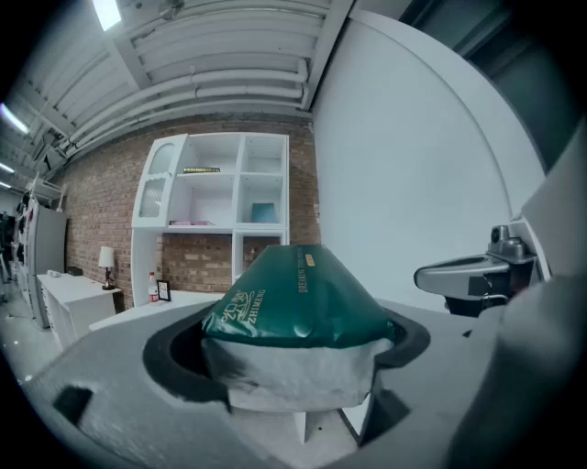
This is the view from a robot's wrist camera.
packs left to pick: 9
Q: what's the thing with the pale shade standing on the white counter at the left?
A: It's a table lamp.
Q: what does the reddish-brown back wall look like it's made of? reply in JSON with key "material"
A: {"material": "brick"}
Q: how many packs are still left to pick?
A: There are 9 packs left to pick.
Q: How much farther from the camera is pixel (x=313, y=151) than pixel (x=409, y=252)? No need to be exact.
A: 799 mm
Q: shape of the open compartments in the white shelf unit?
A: roughly rectangular
Q: I want the one farther from the camera, the pack at (x=293, y=293) or pixel (x=240, y=111).
A: Pixel (x=240, y=111)
